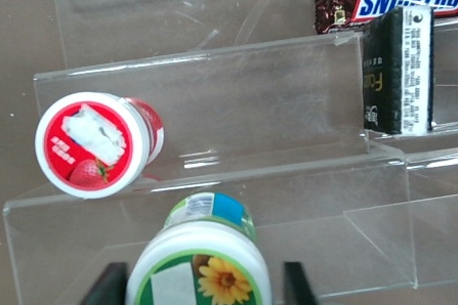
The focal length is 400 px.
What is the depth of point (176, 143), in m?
0.28
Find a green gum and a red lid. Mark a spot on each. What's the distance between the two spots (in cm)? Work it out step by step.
Green gum: pixel (197, 295), depth ≈ 13.9 cm
Red lid: pixel (95, 144), depth ≈ 19.7 cm
Difference across the image ≈ 7.7 cm
Depth difference = 19.7 − 13.9 = 5.8 cm
Distance = √(difference across the image² + depth difference²) = √(7.7² + 5.8²) = 9.6 cm
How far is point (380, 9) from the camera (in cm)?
31.4
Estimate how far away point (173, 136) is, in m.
0.28
